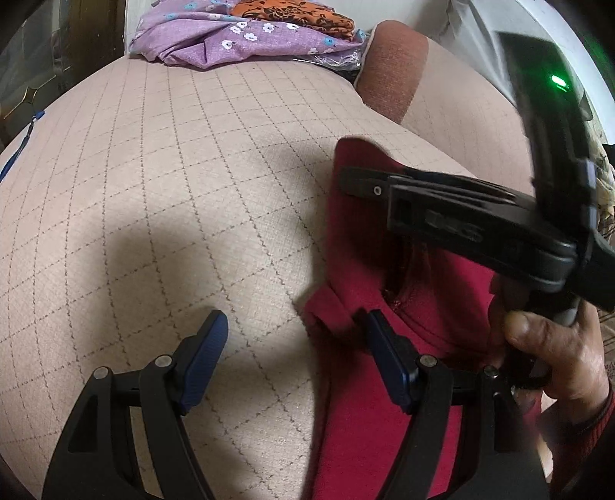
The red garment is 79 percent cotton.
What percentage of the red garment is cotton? The red garment is 79 percent cotton.
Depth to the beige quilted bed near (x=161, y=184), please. Approx. 14.7 cm.
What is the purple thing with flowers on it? A folded floral cloth
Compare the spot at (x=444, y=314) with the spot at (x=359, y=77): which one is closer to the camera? The spot at (x=444, y=314).
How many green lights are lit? One
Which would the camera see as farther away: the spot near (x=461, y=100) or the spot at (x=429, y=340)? The spot near (x=461, y=100).
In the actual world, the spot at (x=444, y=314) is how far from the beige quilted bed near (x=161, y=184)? Approx. 21.5 cm.
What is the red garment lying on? It is lying on a beige quilted surface, like a mattress or sofa.
